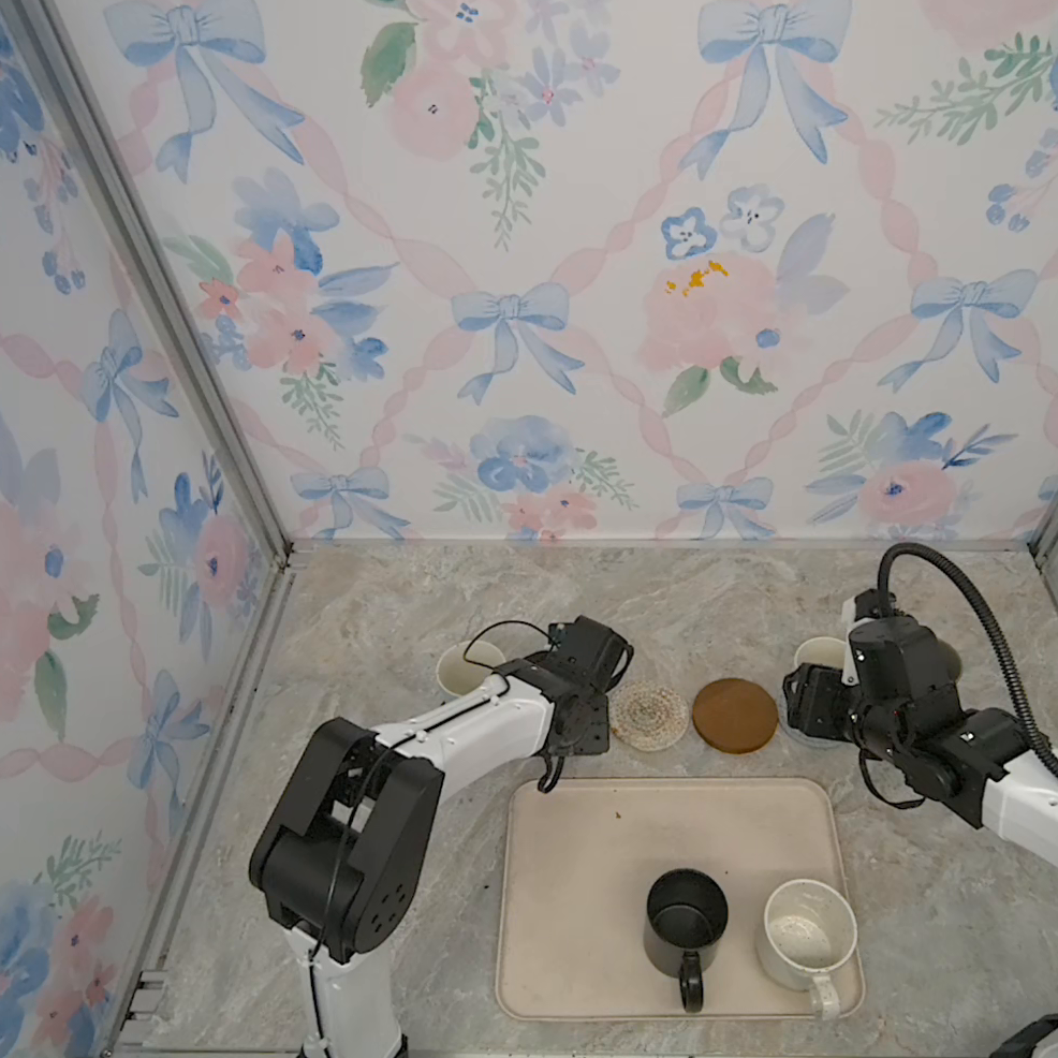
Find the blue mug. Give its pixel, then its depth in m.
(476, 659), 0.713 m
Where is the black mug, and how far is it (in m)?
(686, 916), 0.859 m
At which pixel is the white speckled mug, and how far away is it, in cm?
(809, 927), 85.1 cm
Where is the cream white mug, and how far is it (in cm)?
(814, 651), 110.7 cm
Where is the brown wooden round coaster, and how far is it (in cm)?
(735, 715), 104.2 cm
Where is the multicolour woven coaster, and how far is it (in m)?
(650, 718), 1.026 m
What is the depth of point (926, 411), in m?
1.10
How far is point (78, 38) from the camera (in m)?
0.76
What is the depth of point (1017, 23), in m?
0.76
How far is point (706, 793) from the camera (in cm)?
97.0
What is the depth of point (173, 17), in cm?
74.8
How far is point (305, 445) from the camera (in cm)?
112.4
